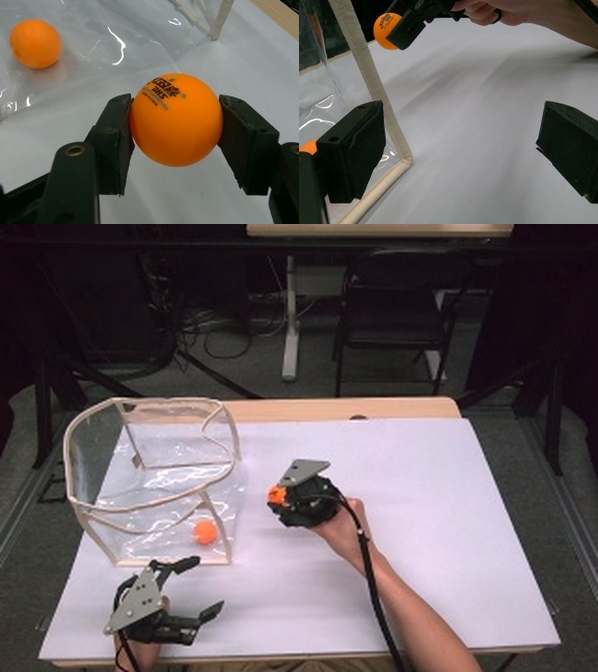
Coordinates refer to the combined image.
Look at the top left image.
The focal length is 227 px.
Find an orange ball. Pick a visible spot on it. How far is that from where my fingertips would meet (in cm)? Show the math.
Where the fingertips would meet: at (174, 112), depth: about 11.2 cm
Orange ball: at (176, 118), depth: about 7.0 cm
Forward = object depth - fingertip depth = 7.0 - 11.2 = -4.2 cm
Right of the fingertips: about -0.3 cm
Down from the fingertips: about -0.1 cm
Straight-line distance = sqrt(forward^2 + right^2 + down^2) = sqrt((-4.2)^2 + (-0.3)^2 + (-0.1)^2) = 4.2 cm
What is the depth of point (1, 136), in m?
0.166
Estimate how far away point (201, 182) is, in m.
0.173
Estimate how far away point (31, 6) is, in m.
0.242
